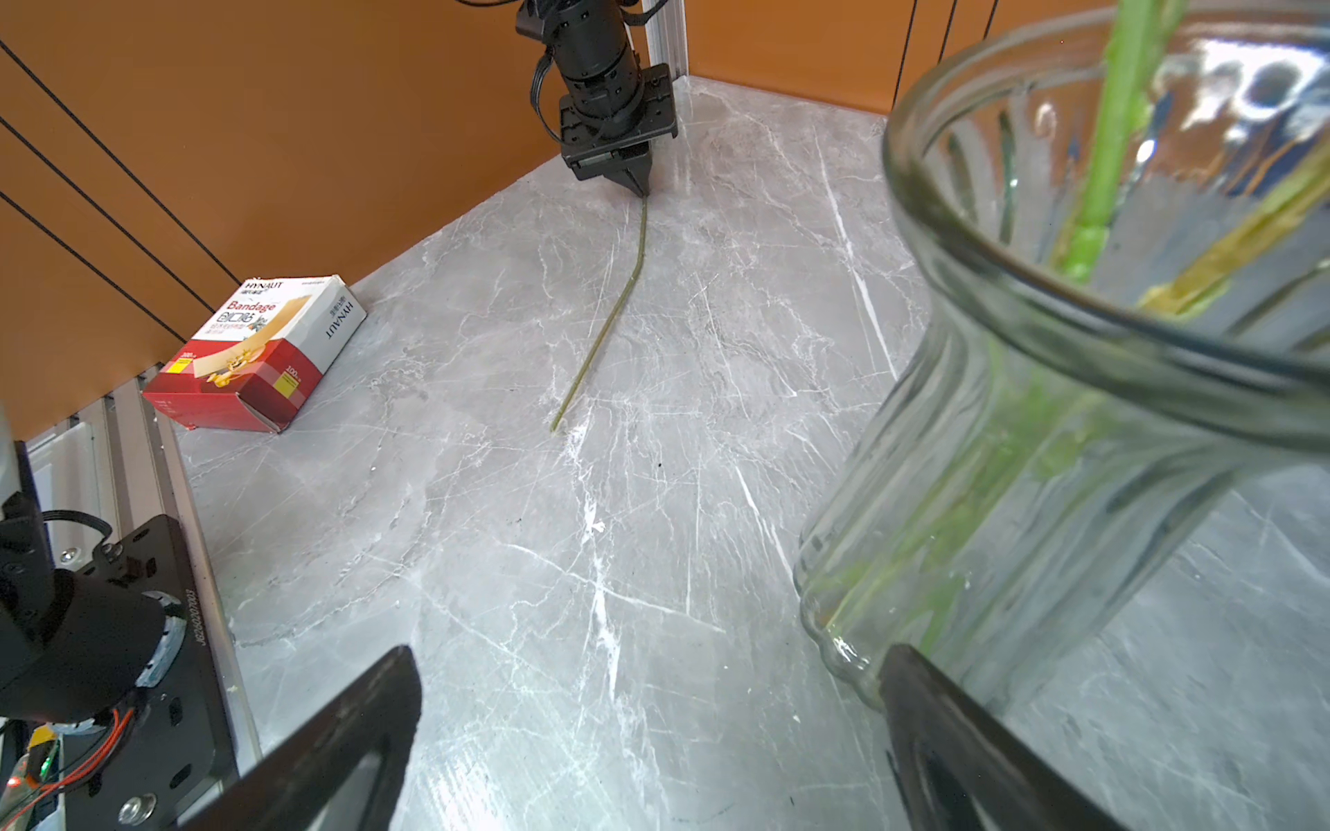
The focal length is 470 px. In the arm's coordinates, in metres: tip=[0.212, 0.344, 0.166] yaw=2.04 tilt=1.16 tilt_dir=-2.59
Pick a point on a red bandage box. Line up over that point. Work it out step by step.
Red bandage box: at (242, 376)
Going straight down, the gripper lands at: (706, 746)
Error right in the picture ≈ -0.334 m
Error up in the picture ≈ 0.223 m
Picture right, in the arm's axes = (cos(yaw), sin(yaw)) = (cos(2.04), sin(2.04)) = (-0.452, 0.892)
Picture up, in the arm's axes = (-sin(yaw), cos(yaw)) = (-0.892, -0.452)
Move = error right × picture right + error up × picture up = -0.334 × (-0.452, 0.892) + 0.223 × (-0.892, -0.452) = (-0.048, -0.399) m
Goal = tip + move = (0.212, 0.344) + (-0.048, -0.399) = (0.164, -0.055) m
Length of the move = √((-0.048)² + (-0.399)²) = 0.402 m
Lined up already (within 0.02 m)? 0.402 ≥ 0.02, so no
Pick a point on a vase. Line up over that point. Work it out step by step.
Vase: at (1078, 509)
Going straight down, the gripper lands at: (706, 746)
Error right in the picture ≈ 0.091 m
Error up in the picture ≈ 0.023 m
Picture right, in the arm's axes = (cos(yaw), sin(yaw)) = (cos(2.04), sin(2.04)) = (-0.452, 0.892)
Picture up, in the arm's axes = (-sin(yaw), cos(yaw)) = (-0.892, -0.452)
Move = error right × picture right + error up × picture up = 0.091 × (-0.452, 0.892) + 0.023 × (-0.892, -0.452) = (-0.062, 0.071) m
Goal = tip + move = (0.212, 0.344) + (-0.062, 0.071) = (0.150, 0.415) m
Length of the move = √((-0.062)² + 0.071²) = 0.094 m
Lined up already (within 0.02 m)? 0.094 ≥ 0.02, so no
